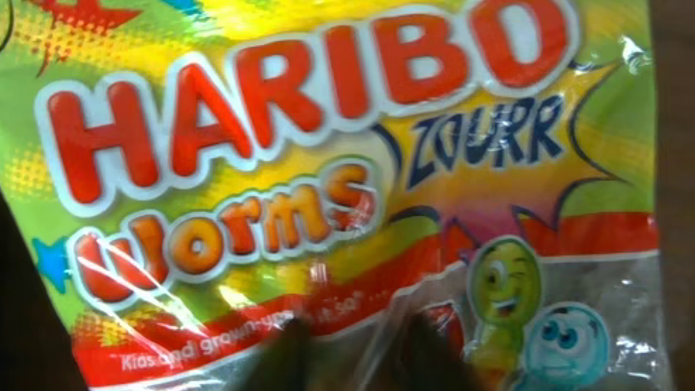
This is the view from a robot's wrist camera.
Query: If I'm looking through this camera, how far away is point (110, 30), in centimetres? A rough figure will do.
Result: Approximately 9 cm
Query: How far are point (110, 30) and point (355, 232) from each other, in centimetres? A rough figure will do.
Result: Approximately 6 cm
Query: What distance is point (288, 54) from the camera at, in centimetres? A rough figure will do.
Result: Approximately 9 cm
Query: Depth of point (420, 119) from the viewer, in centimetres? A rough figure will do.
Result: Approximately 9 cm
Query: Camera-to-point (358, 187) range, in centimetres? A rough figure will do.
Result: Approximately 9 cm
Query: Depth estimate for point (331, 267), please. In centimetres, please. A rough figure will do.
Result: Approximately 9 cm
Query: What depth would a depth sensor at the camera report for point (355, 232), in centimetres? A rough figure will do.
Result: Approximately 9 cm
